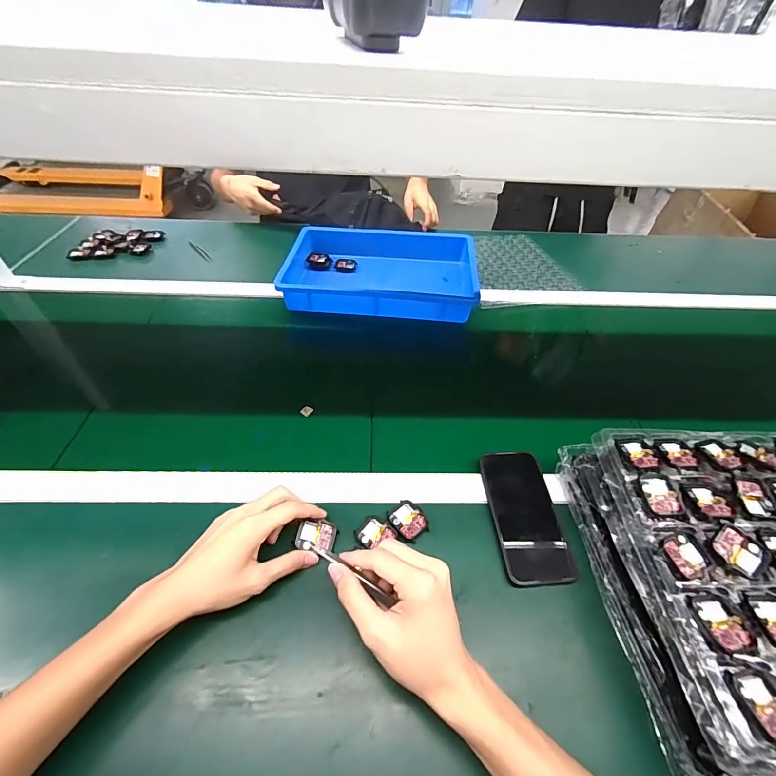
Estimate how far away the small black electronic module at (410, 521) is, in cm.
46.5
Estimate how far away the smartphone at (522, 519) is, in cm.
46.3
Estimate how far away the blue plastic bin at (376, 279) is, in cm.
80.2
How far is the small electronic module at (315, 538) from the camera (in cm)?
44.3
